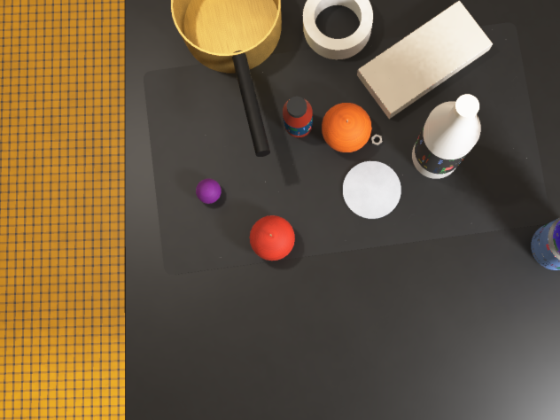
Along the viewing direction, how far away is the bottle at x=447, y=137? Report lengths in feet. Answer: 3.8
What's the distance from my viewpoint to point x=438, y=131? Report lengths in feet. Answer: 3.8
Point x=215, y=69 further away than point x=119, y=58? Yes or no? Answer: No.
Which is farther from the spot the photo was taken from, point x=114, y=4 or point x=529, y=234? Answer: point x=114, y=4
